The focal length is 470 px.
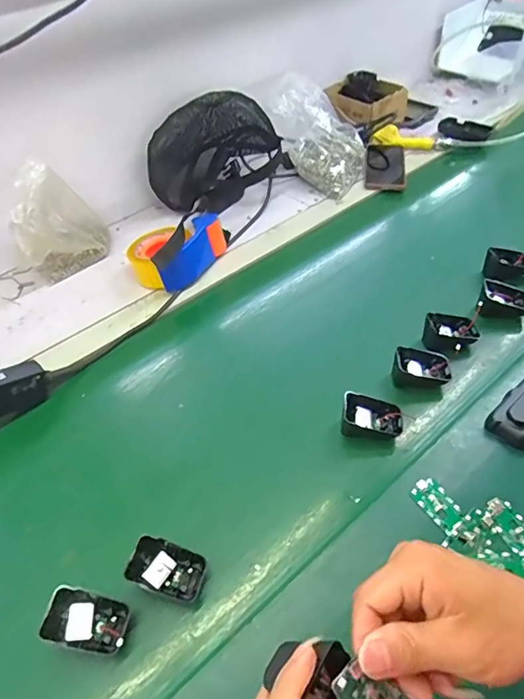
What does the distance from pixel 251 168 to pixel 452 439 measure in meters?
0.661

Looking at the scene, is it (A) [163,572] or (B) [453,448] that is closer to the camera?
(A) [163,572]

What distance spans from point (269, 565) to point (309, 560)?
0.040 m

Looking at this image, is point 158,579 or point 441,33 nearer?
point 158,579

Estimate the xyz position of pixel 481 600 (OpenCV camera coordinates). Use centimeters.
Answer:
(11.7, 13.4, 25.0)

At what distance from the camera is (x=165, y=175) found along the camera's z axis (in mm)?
859

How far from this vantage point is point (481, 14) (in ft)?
3.924

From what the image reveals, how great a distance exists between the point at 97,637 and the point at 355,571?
0.780ft

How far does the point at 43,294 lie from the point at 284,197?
475 millimetres

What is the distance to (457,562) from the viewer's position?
10.40 inches

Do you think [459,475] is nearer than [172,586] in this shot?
No

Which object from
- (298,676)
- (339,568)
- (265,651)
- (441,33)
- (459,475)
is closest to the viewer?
(298,676)

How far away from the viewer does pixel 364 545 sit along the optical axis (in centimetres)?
45.3

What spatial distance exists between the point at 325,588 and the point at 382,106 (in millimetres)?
1009

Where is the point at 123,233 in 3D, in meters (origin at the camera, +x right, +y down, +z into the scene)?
(-0.254, -0.212, 0.856)

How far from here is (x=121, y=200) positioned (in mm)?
868

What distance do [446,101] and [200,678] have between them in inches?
52.52

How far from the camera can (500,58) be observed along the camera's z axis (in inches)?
46.70

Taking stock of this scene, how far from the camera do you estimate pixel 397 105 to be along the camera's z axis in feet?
3.422

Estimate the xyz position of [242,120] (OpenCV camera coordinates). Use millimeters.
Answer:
(-37, -422, 860)

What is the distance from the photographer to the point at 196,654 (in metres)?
0.403

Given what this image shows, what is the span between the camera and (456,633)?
0.813ft

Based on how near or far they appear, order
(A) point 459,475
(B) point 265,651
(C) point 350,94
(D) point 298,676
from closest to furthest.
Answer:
(D) point 298,676 → (B) point 265,651 → (A) point 459,475 → (C) point 350,94
